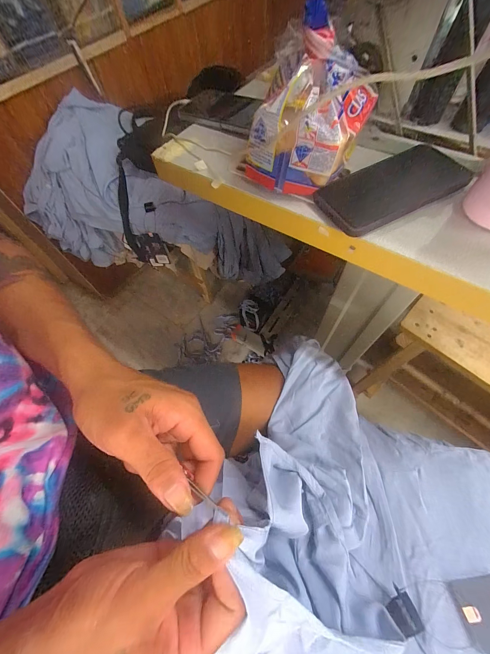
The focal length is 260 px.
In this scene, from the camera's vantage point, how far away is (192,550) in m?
0.167

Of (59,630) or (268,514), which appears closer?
(59,630)

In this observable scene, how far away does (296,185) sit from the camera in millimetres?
299

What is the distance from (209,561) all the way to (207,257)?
0.759 m

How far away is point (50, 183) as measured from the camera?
27.57 inches

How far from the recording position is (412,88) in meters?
0.357

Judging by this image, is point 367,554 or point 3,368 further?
point 367,554

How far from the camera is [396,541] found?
276 mm

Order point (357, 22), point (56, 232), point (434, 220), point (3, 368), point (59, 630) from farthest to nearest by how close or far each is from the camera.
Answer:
point (56, 232) > point (357, 22) > point (434, 220) > point (3, 368) > point (59, 630)

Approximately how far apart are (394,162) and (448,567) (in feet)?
1.442

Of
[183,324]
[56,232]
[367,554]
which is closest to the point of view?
[367,554]

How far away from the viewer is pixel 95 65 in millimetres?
700

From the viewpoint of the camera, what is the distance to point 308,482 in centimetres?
30.0

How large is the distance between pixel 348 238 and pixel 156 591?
1.067 feet

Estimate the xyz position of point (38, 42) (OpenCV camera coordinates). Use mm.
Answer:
(-456, -628, 592)

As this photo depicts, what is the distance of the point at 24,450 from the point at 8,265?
7.21 inches

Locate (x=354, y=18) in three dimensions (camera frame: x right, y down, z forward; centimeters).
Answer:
(14.0, -39.3, 33.9)

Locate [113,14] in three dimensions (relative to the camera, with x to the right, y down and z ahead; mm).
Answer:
(-318, -754, 646)

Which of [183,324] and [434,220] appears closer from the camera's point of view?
[434,220]

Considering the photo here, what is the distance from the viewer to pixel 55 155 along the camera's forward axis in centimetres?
66.8

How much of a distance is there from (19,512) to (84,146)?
2.598 ft

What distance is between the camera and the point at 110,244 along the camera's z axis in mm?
886

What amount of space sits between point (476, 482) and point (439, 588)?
0.403ft
